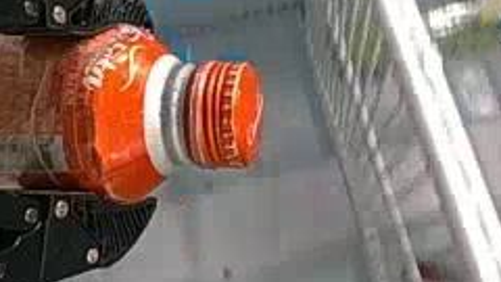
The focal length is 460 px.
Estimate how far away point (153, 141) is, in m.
0.147
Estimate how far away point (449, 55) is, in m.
0.375
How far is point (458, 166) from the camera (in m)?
0.154
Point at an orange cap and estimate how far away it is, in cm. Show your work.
Pixel: (224, 103)
Endpoints: (224, 63), (224, 166)
Size in the image = 166 − 63 = 103 px
True size ≈ 3.4 cm
Depth = focal length × true size / size in the image = 460 × 3.4 / 103 = 15.2 cm
